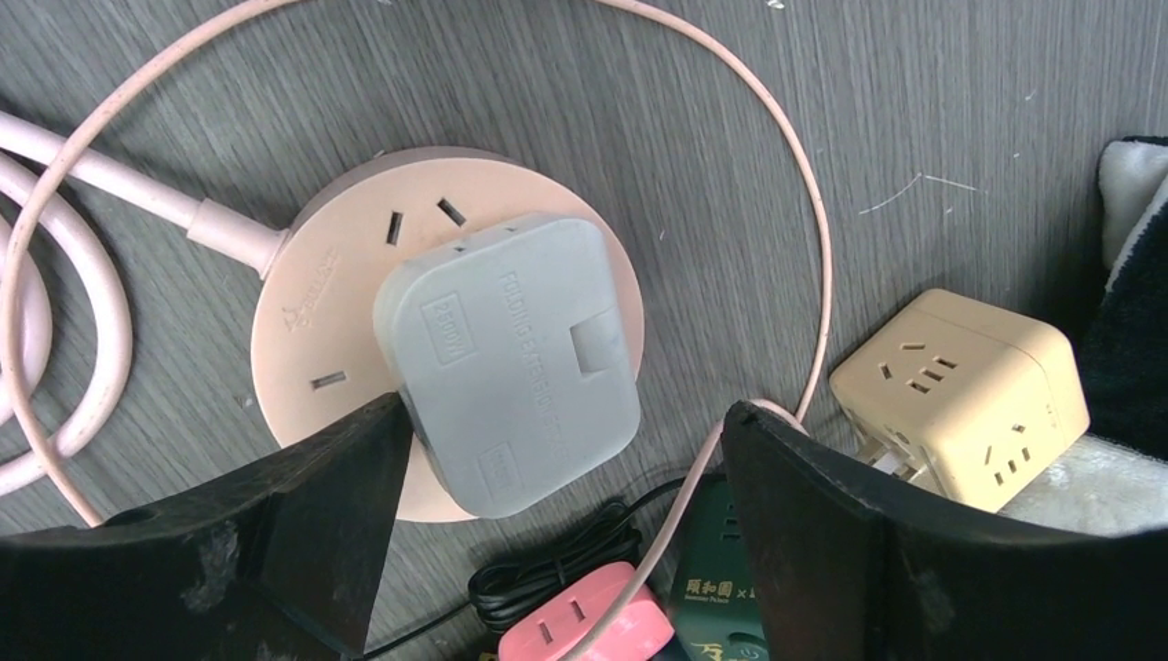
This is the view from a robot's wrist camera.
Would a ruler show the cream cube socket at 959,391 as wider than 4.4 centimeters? yes
